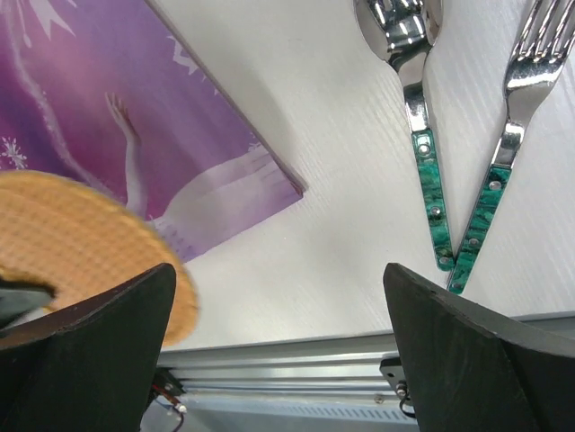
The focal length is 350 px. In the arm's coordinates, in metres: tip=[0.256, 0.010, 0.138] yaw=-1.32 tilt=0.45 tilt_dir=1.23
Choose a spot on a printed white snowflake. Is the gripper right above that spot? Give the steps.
Printed white snowflake: at (13, 150)
Going straight down, the gripper lands at: (348, 150)
Offset right in the image ≈ -0.374 m
Offset up in the image ≈ -0.066 m
Image right, in the arm's axes = (cos(yaw), sin(yaw)) = (cos(-1.32), sin(-1.32)) = (0.248, -0.969)
Image up, in the arm's axes = (-sin(yaw), cos(yaw)) = (0.969, 0.248)
Move = offset right × image right + offset up × image up = -0.374 × (0.248, -0.969) + (-0.066) × (0.969, 0.248) = (-0.157, 0.346) m
Target = tip + move = (0.256, 0.010) + (-0.157, 0.346) = (0.099, 0.356) m
Distance to move = √((-0.157)² + 0.346²) = 0.380 m
Lined up (within 0.02 m)? 0.380 ≥ 0.02, so no
